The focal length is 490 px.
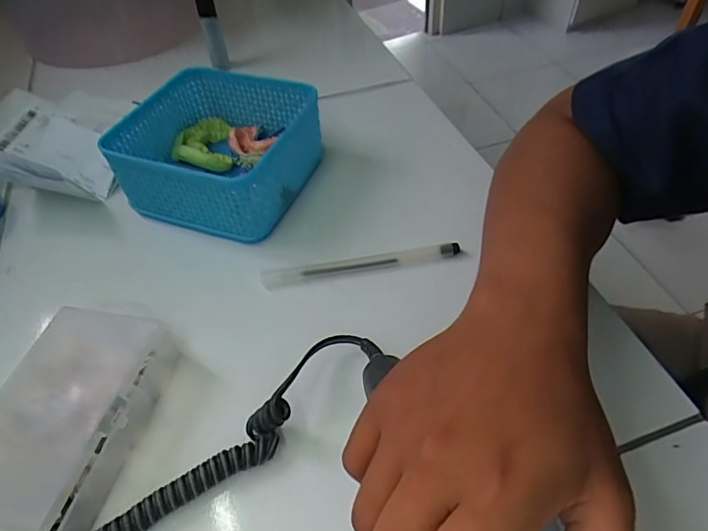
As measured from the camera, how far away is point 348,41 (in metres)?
0.770

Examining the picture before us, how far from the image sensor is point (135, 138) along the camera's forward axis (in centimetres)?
38.5

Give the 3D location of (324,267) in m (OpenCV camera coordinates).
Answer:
(-0.021, 0.002, 0.343)

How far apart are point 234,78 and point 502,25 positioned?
2.060 meters

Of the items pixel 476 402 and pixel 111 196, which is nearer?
pixel 476 402

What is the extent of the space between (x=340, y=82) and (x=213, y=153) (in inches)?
19.18

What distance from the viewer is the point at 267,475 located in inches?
10.19

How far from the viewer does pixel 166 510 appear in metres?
0.244

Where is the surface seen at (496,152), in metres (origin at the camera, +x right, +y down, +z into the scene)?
(0.479, -0.380, 1.637)

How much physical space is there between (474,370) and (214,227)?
235 millimetres

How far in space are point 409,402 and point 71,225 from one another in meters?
0.324

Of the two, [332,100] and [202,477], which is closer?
[202,477]

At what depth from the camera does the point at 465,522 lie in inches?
6.40

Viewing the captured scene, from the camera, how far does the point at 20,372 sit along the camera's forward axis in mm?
269

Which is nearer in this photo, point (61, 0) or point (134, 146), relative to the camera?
point (134, 146)

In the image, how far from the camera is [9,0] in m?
0.555

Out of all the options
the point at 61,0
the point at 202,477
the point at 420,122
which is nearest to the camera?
the point at 202,477

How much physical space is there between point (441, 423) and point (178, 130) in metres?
0.357

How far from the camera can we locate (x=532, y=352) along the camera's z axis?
8.14 inches

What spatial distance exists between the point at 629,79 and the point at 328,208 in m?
0.243

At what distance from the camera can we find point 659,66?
28.5cm

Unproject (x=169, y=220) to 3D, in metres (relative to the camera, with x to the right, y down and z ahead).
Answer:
(-0.144, -0.035, 0.381)

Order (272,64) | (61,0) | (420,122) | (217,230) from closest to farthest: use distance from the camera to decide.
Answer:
(217,230), (420,122), (61,0), (272,64)
